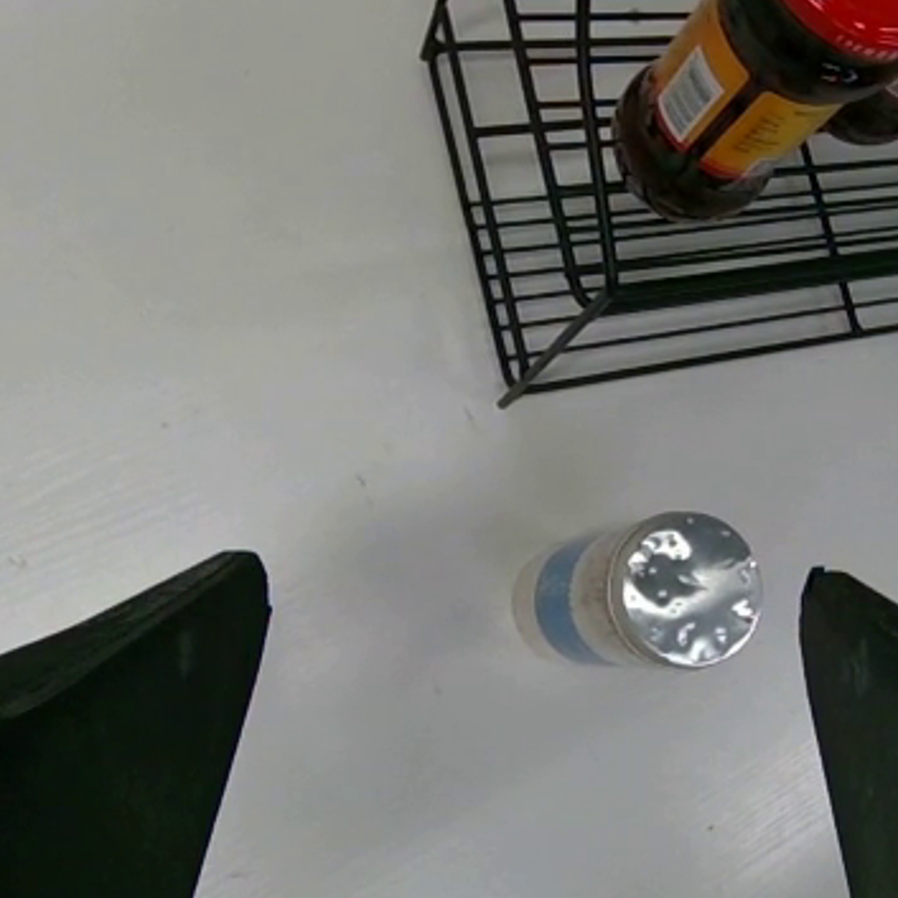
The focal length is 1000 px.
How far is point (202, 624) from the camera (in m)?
0.13
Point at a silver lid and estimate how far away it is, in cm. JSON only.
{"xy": [683, 594], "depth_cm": 36.6}
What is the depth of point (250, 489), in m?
0.47
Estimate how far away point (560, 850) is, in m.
0.48
